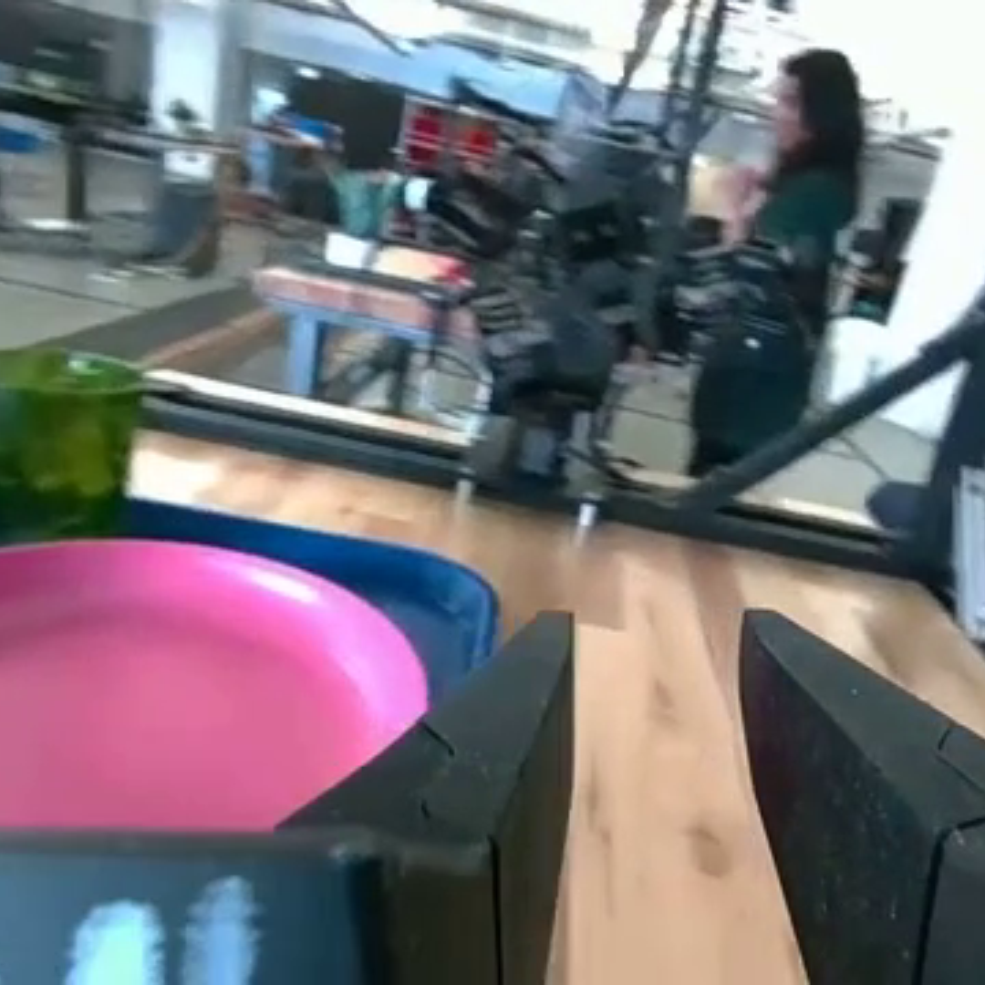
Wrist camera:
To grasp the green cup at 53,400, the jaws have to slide left.
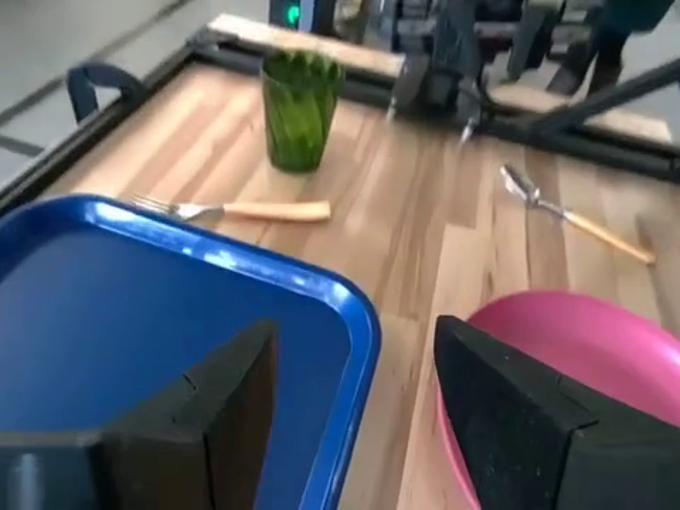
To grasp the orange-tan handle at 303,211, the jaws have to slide left.
